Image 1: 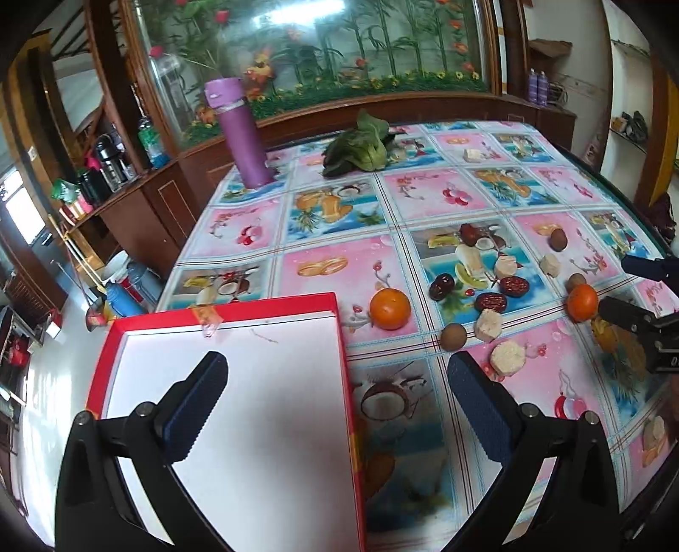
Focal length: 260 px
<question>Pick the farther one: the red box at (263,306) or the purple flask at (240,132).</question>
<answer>purple flask</answer>
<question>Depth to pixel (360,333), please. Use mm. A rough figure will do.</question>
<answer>212</answer>
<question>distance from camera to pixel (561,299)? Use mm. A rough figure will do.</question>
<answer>184</answer>
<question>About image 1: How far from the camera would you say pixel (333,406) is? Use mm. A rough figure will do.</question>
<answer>171</answer>
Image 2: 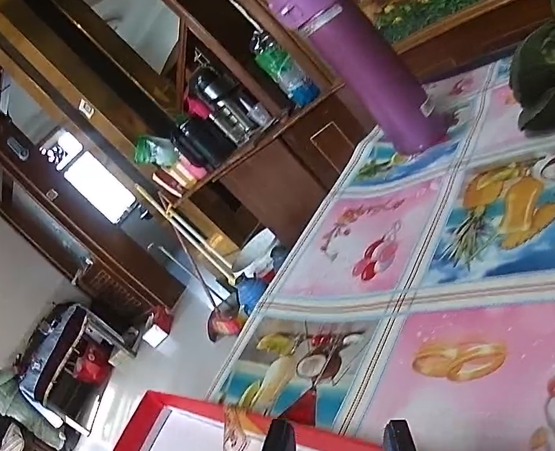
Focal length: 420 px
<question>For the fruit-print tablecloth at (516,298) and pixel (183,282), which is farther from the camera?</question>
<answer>pixel (183,282)</answer>
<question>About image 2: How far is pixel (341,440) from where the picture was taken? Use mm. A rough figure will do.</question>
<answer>161</answer>
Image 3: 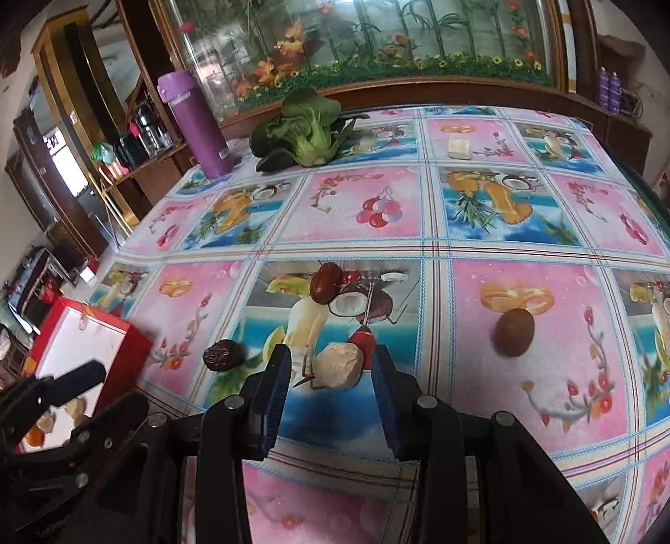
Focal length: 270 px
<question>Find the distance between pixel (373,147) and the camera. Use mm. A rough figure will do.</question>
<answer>333</answer>
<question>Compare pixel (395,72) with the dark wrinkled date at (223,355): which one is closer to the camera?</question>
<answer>dark wrinkled date at (223,355)</answer>
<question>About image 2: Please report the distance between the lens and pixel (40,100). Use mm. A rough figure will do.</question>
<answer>2091</answer>
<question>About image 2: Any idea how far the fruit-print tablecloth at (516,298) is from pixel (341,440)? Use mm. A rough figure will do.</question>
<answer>113</answer>
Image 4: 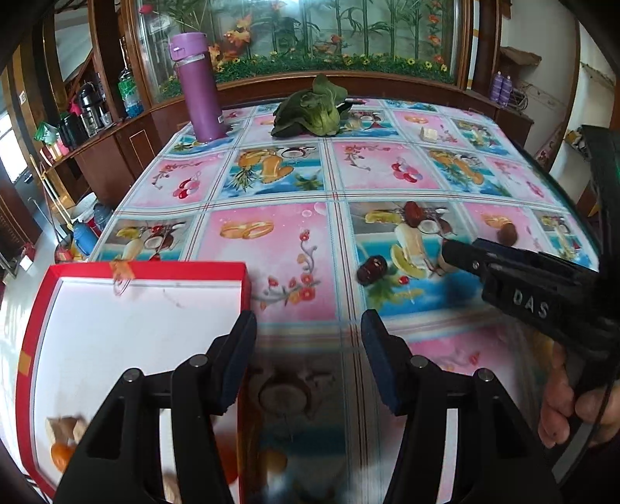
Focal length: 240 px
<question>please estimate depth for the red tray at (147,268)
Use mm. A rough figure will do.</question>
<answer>163</answer>
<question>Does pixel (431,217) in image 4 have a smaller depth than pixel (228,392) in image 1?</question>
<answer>No</answer>
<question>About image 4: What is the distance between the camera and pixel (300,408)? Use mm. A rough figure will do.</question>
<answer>126</answer>
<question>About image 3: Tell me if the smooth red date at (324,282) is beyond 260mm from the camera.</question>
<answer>No</answer>
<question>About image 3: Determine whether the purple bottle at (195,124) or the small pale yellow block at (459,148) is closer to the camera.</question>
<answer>small pale yellow block</answer>
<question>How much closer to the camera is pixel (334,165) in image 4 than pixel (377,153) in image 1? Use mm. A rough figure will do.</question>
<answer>84</answer>
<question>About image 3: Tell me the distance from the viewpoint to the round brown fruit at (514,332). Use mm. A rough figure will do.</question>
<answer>108</answer>
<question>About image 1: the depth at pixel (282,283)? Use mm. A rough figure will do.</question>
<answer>268</answer>
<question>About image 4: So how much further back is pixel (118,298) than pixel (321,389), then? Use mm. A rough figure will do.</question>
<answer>33</answer>
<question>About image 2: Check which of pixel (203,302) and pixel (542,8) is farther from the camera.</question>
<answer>pixel (203,302)</answer>
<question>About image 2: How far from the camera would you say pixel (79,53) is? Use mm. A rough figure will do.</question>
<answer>1915</answer>
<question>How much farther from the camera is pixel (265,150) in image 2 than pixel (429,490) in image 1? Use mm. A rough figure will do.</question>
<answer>1377</answer>
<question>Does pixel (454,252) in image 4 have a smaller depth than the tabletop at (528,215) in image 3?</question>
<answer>Yes</answer>
